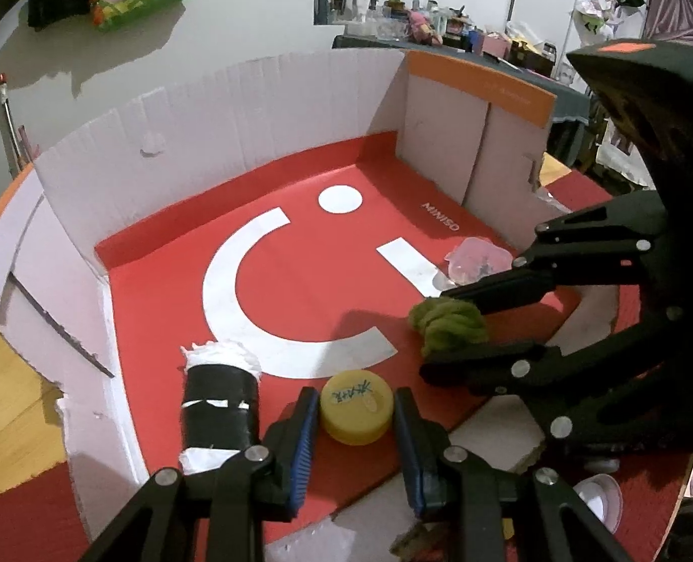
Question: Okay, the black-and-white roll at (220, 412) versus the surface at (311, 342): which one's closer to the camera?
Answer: the black-and-white roll at (220, 412)

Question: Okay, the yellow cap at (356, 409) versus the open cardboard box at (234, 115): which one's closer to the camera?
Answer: the yellow cap

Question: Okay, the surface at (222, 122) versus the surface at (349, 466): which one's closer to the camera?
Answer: the surface at (349, 466)

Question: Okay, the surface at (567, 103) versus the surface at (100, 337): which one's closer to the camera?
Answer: the surface at (100, 337)

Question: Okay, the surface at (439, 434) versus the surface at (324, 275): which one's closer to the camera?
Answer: the surface at (439, 434)

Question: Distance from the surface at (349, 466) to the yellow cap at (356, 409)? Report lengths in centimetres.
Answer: 2.6 cm

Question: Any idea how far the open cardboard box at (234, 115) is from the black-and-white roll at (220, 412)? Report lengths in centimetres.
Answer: 17.4 cm

